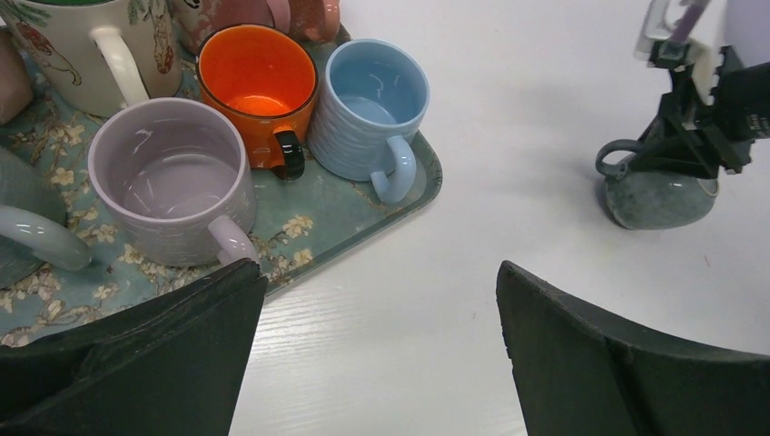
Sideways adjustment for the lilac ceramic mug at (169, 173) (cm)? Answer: left by 17.9
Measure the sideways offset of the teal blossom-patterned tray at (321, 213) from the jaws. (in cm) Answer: left by 5.9
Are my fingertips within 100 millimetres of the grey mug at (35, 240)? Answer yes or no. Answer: No
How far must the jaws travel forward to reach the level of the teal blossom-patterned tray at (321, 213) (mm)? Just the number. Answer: 149
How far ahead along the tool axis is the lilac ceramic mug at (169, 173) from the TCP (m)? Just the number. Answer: 0.152
